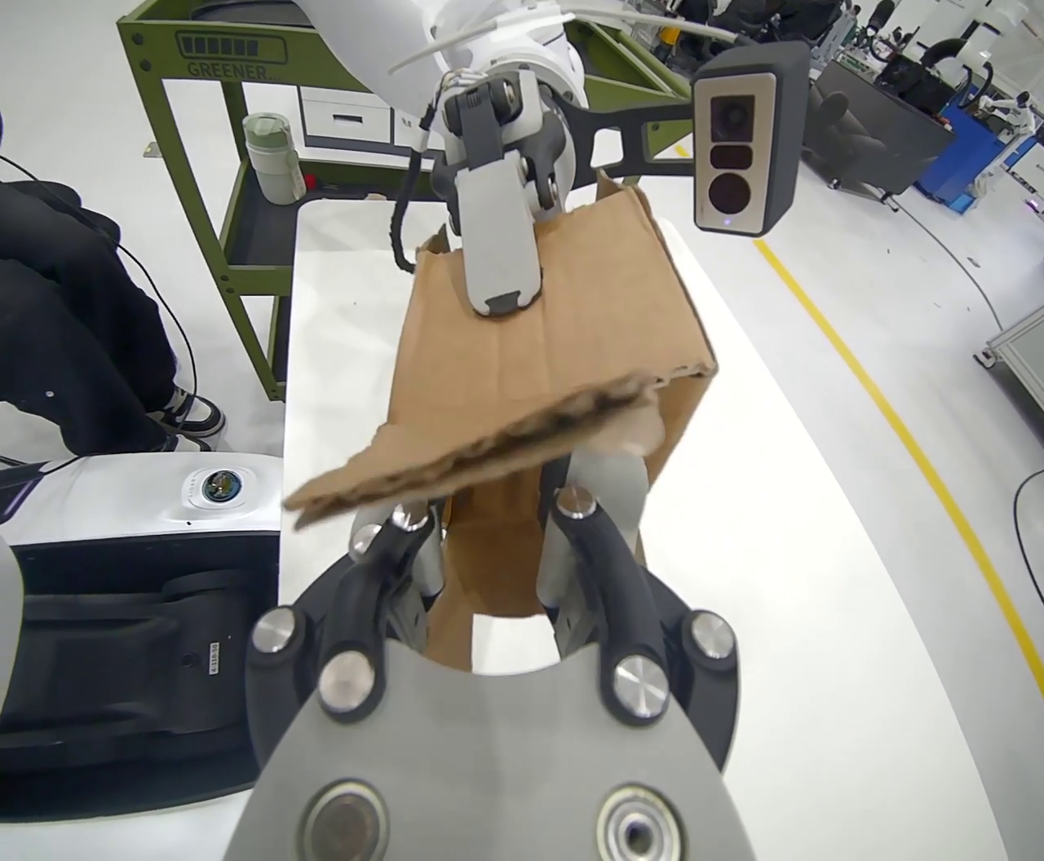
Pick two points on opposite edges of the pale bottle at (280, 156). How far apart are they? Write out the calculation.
Real size ≈ 8.0 cm
Endpoints: (252, 164), (296, 152)
Size in the image = √((296 - 252)² + (164 - 152)²) = 46 px
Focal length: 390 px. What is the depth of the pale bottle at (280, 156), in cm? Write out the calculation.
Distance = focal length · real size / size in the image = 390 · 8.0 / 46 = 67.8 cm
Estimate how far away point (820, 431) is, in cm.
147.3
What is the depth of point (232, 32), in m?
0.360
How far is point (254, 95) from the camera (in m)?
1.756
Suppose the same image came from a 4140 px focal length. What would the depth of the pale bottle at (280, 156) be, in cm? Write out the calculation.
Distance = focal length · real size / size in the image = 4140 · 8.0 / 46 = 720.0 cm
